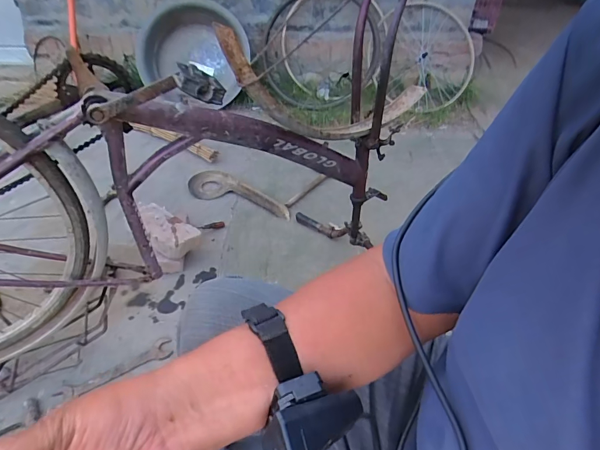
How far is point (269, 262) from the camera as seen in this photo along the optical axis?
45.66 inches

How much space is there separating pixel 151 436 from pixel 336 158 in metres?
0.727

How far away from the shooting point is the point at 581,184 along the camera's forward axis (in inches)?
6.99

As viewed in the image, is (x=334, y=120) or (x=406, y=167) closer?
(x=406, y=167)

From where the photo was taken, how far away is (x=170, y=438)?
243 mm

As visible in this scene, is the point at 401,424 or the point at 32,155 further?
the point at 32,155

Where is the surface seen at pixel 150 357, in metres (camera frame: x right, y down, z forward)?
(-0.361, 0.319, 0.929)

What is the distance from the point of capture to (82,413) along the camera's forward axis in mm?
221

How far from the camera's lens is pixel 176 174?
5.008 ft

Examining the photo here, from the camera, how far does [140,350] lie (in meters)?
0.940

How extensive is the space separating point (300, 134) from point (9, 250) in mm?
628

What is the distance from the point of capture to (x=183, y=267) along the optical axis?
115.9 cm

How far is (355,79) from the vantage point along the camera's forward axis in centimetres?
84.1

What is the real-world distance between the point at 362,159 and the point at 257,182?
681mm

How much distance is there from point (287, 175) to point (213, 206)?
32.2cm

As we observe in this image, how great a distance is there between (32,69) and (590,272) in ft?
9.532

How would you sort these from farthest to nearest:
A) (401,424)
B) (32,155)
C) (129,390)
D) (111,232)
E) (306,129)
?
(111,232), (306,129), (32,155), (401,424), (129,390)

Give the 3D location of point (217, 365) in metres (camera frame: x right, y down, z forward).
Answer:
(-0.058, 0.098, 0.269)

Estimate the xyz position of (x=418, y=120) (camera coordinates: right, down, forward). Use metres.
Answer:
(0.540, -0.478, 1.761)

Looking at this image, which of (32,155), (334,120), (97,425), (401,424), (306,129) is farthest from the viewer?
(334,120)

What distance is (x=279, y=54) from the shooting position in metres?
1.833

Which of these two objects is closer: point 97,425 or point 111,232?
point 97,425
